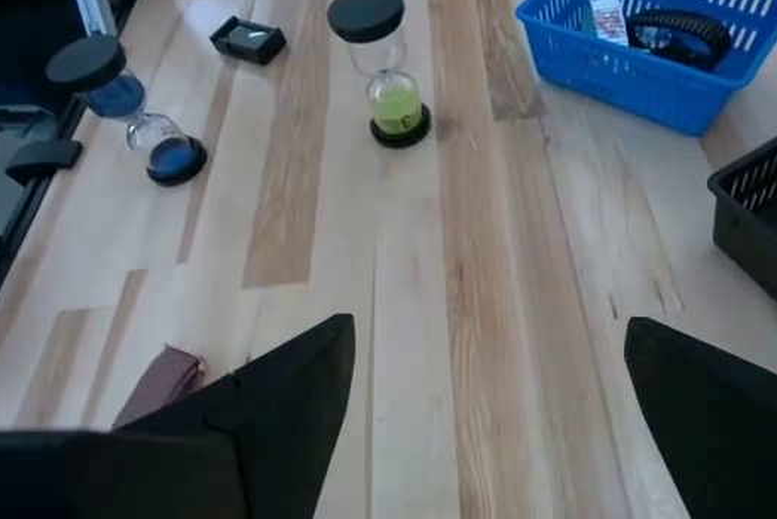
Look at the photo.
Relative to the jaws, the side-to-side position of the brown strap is 6 inches to the left.
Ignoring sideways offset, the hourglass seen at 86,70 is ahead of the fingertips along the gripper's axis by 8 inches.
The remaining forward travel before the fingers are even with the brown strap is 5 inches.
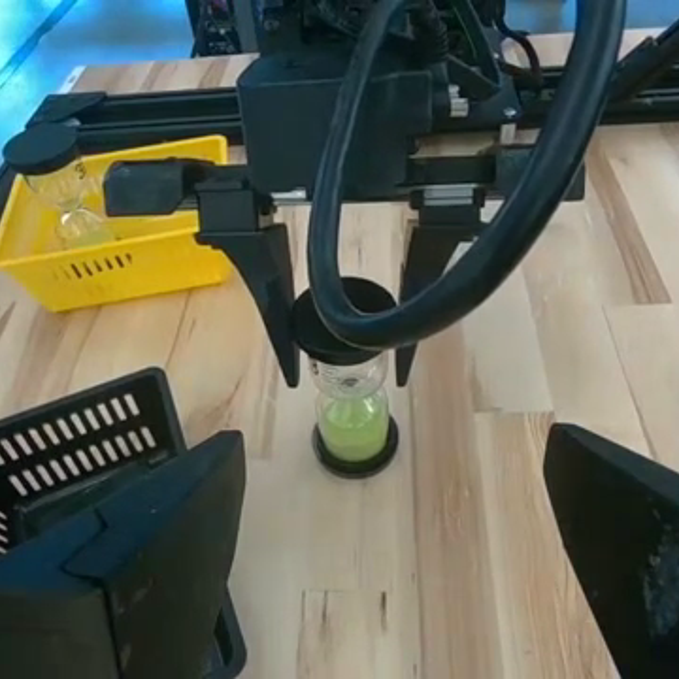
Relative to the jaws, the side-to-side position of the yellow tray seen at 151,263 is 5 inches to the left.
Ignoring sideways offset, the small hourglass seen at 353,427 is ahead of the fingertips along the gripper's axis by 7 inches.
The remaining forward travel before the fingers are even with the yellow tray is 12 inches.
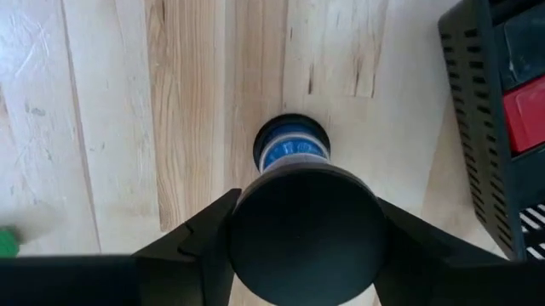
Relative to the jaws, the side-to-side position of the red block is 5 inches to the right.
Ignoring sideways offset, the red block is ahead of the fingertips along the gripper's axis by 2 inches.
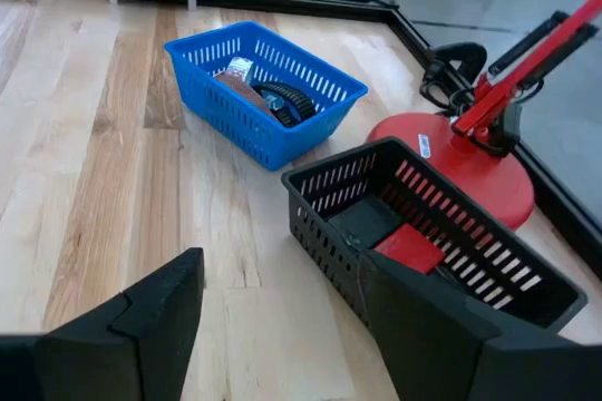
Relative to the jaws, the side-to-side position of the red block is 4 inches to the right.
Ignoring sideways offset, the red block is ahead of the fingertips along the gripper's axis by 5 inches.
